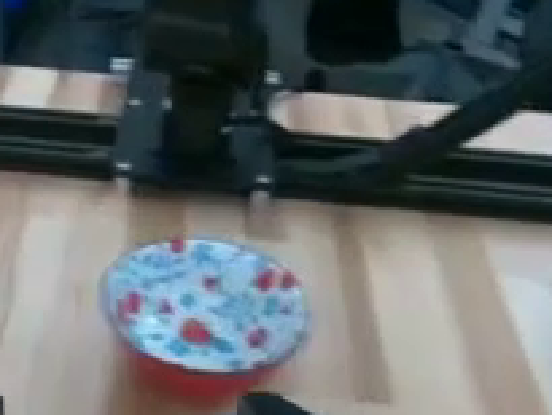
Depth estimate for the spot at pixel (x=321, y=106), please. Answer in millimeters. 861 mm.
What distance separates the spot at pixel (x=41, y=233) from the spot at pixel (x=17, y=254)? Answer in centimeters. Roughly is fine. It comes to 3 cm.
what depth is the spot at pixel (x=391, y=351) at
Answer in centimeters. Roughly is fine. It's roughly 59 cm from the lens.
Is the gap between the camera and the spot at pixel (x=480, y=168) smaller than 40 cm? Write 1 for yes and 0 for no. 0
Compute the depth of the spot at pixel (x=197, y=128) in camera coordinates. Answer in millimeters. Somewhere near 682 mm.
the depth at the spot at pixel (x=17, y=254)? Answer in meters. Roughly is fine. That's 0.60 m.
